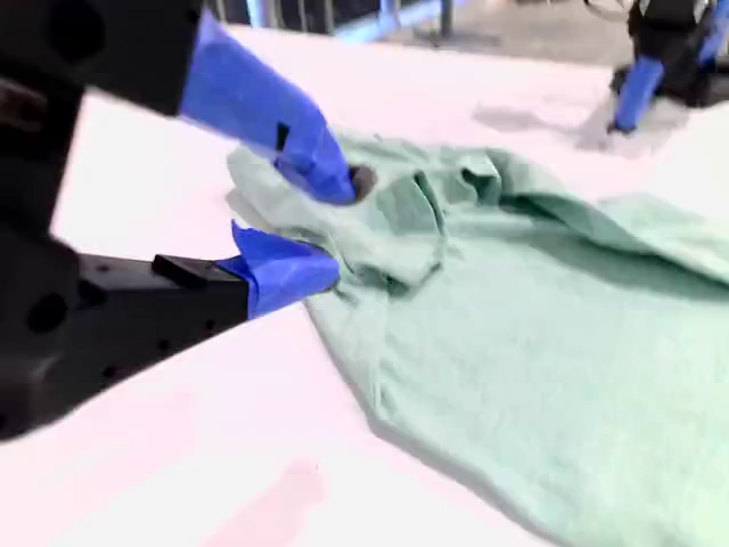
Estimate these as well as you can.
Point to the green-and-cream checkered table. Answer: Not in view
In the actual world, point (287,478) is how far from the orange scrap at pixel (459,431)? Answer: Orange scrap not found
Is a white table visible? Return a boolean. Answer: True
